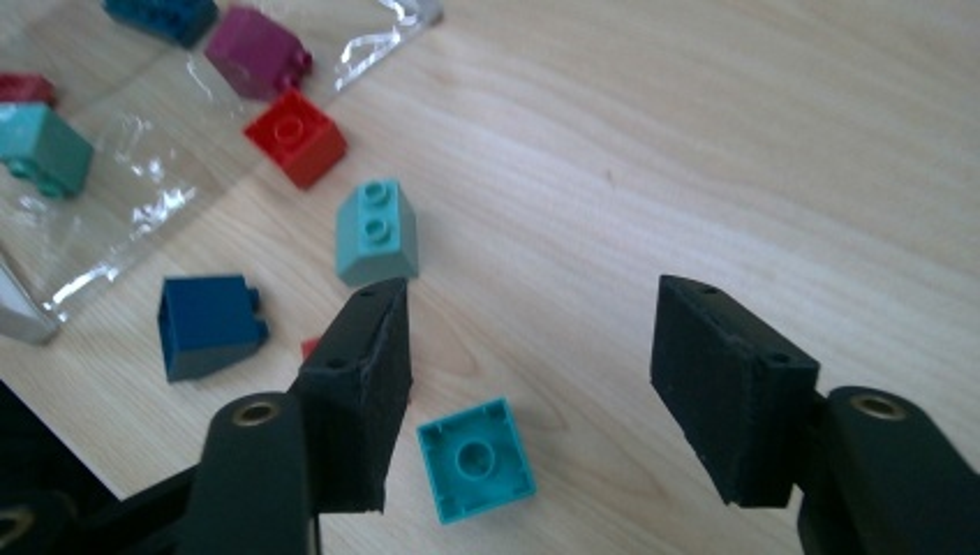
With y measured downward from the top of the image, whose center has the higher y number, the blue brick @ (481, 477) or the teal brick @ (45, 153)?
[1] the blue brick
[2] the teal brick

1

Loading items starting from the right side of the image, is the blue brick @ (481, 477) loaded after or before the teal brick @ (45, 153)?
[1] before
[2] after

1

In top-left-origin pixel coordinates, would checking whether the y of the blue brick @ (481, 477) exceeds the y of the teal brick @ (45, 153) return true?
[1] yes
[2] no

1

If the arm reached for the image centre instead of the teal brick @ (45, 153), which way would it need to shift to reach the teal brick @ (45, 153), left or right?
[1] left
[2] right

1

